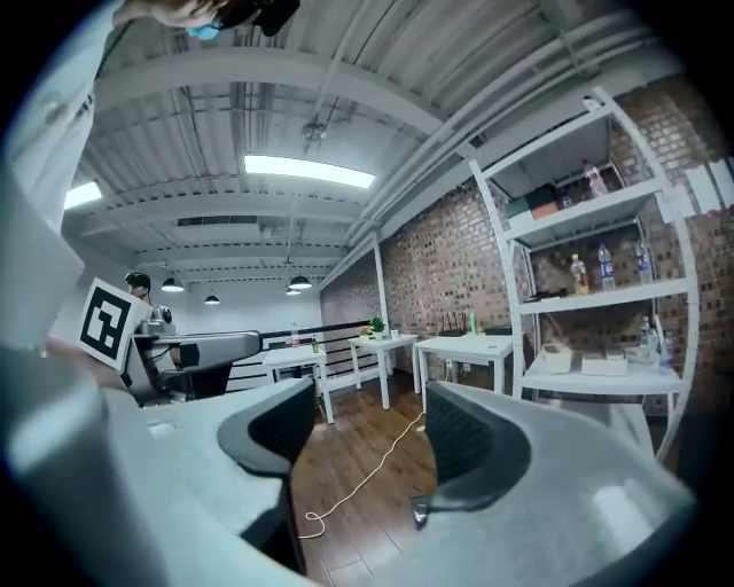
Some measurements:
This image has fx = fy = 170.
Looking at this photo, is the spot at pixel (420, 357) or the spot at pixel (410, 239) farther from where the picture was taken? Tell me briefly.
I think the spot at pixel (410, 239).

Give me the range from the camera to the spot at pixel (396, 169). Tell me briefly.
The spot at pixel (396, 169) sits about 2.09m away.

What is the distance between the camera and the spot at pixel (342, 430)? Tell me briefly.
About 1.39m from the camera.

